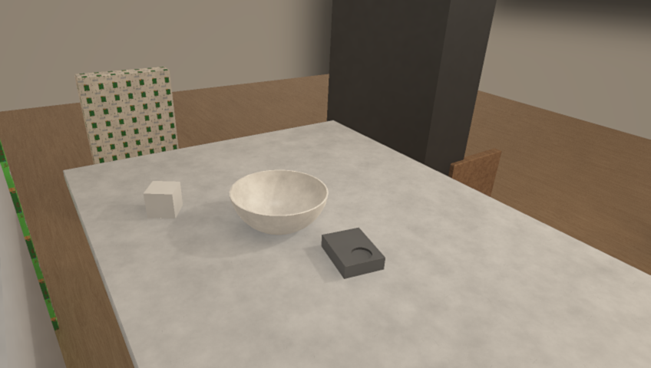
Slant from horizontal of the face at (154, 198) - 90 deg
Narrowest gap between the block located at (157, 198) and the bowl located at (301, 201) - 4.7 in
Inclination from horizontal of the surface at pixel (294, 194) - 53 deg
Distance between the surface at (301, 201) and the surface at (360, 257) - 9.0 in
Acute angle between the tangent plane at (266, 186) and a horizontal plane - 63 deg
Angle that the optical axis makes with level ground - 27 deg
